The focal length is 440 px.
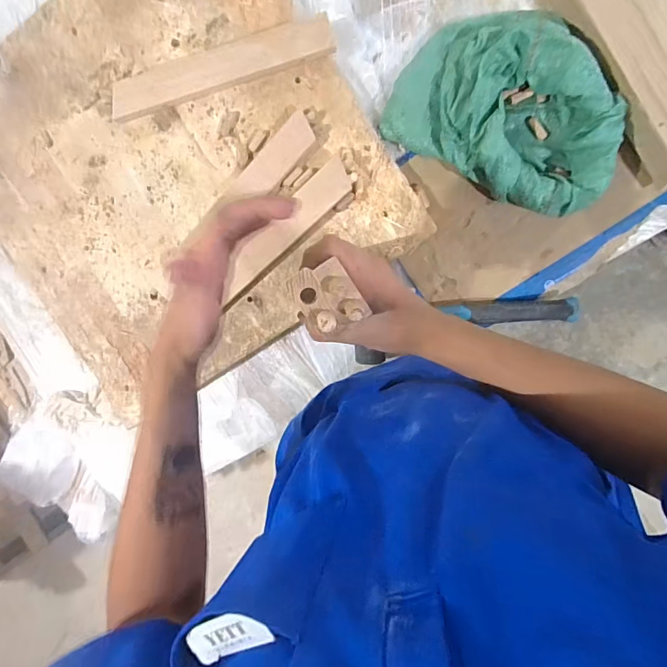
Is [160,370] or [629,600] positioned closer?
[629,600]

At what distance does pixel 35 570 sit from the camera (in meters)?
1.774

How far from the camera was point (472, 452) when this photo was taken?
311mm

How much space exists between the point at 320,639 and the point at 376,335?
9.36 inches

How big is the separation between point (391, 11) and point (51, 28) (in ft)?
1.644

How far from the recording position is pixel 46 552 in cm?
174.6

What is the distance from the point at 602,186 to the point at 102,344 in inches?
30.26

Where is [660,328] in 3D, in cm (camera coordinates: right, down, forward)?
(102.3, -1.8, 139.8)

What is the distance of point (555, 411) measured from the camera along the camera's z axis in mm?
380

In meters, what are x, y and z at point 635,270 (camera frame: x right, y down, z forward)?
(0.925, -0.195, 1.364)

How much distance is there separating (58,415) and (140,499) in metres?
0.494

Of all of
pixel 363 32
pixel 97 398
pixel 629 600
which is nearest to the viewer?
pixel 629 600

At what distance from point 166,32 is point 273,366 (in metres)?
0.521

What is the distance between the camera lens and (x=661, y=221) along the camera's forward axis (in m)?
0.646

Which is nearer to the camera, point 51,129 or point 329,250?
point 329,250

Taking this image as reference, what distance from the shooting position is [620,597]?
190mm

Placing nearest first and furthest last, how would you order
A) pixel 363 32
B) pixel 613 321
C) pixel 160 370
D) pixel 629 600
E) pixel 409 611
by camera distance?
1. pixel 629 600
2. pixel 409 611
3. pixel 160 370
4. pixel 363 32
5. pixel 613 321

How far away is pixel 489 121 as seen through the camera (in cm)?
57.3

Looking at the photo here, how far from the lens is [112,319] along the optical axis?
711 mm

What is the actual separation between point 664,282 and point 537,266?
3.306ft

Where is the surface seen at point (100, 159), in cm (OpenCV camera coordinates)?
(-35.6, -26.6, 66.8)

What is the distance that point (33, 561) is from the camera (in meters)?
1.753
